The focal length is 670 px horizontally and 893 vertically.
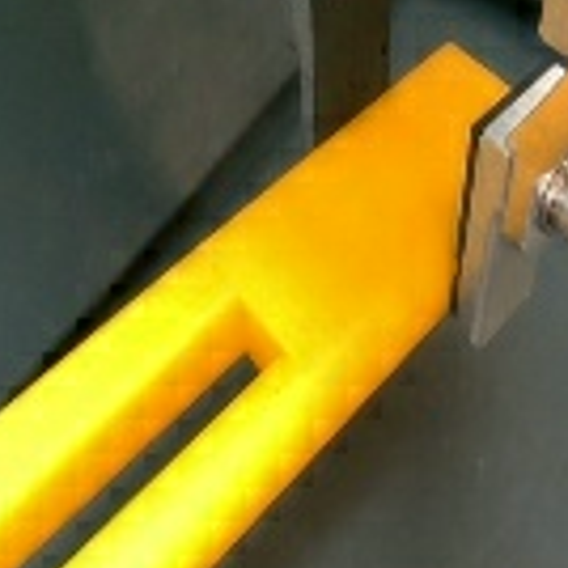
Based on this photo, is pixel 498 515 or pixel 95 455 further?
pixel 498 515

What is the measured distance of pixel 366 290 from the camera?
13.2cm

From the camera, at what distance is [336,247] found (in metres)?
0.14

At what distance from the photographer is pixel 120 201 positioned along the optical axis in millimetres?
190

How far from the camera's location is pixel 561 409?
16.4 cm

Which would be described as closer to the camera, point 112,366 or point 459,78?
point 112,366

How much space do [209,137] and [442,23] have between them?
98 mm

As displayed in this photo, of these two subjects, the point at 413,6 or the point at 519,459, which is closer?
the point at 519,459

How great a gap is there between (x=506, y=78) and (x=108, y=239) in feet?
0.46

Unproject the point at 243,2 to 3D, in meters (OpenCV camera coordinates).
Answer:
(-0.012, -0.065, 0.215)

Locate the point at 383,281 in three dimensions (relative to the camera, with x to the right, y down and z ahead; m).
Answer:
(0.020, 0.000, 0.133)

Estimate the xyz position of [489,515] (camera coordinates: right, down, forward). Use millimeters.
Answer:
(49, 41, 152)

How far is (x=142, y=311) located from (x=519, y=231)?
7.5 cm

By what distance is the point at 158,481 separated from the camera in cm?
12.0

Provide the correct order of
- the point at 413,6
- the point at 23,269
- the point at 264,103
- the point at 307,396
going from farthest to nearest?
the point at 413,6 → the point at 264,103 → the point at 23,269 → the point at 307,396

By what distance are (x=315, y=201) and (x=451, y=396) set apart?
0.183 feet

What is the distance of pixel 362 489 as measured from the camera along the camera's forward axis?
0.519ft

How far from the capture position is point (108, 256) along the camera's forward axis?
186 mm

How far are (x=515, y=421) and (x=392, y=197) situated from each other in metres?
0.06

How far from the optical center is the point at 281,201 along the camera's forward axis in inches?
5.73

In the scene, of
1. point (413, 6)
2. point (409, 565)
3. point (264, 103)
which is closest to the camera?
point (409, 565)

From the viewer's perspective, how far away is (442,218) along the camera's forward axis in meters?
0.14

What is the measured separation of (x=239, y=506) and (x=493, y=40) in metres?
0.17
